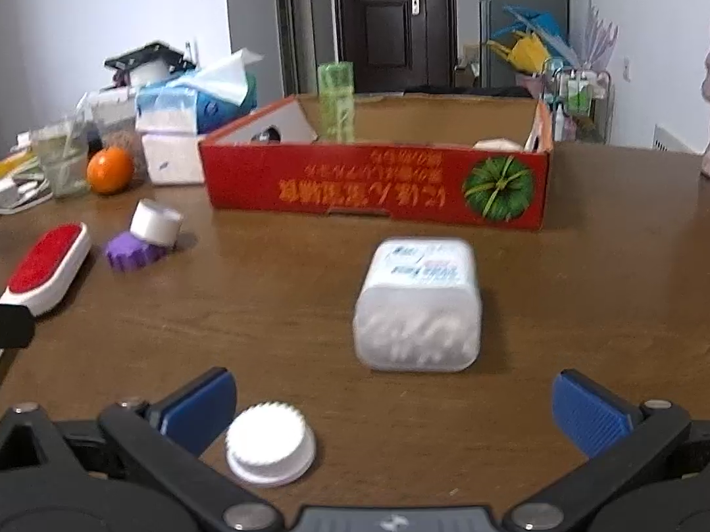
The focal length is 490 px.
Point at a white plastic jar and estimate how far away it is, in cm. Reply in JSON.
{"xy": [418, 305], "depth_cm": 25.1}
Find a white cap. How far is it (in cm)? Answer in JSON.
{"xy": [148, 234], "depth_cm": 37.5}
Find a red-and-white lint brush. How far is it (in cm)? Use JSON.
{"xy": [43, 273], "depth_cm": 31.2}
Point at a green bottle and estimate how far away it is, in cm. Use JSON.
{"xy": [335, 102], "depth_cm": 43.8}
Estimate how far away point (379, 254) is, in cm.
29.5
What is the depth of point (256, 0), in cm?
278.9
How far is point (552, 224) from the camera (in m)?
0.41
